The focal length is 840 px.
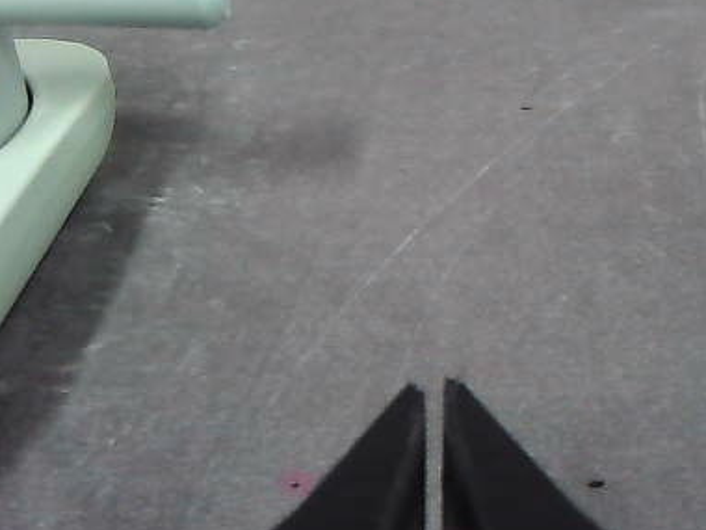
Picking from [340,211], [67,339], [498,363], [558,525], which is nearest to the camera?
[558,525]

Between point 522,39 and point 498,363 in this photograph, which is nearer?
point 498,363

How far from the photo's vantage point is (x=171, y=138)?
43.3 centimetres

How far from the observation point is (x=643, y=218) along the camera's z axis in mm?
352

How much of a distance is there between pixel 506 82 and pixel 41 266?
0.261 m

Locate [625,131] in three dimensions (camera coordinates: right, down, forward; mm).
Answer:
(138, -68, 412)

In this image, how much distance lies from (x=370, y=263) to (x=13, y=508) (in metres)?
0.150

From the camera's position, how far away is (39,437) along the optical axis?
0.280 m

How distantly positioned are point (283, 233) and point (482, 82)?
17.3 centimetres

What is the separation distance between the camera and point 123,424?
28.1 centimetres

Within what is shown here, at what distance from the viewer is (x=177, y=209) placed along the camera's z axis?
0.380 m

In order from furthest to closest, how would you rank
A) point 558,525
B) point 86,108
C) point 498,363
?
point 86,108, point 498,363, point 558,525

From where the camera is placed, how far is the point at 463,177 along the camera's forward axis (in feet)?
1.269

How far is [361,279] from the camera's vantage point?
33.2 cm

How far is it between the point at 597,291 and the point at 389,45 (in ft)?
0.841

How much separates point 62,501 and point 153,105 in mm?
257

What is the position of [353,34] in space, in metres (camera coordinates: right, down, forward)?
(0.000, -0.148, 0.531)

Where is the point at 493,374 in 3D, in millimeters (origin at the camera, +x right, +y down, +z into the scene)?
(48, 38, 286)

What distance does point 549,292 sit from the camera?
0.318 meters

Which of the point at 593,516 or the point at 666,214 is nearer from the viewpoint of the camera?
the point at 593,516

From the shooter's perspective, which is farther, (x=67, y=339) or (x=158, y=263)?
(x=158, y=263)

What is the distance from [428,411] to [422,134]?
186 mm

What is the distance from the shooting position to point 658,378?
279 millimetres
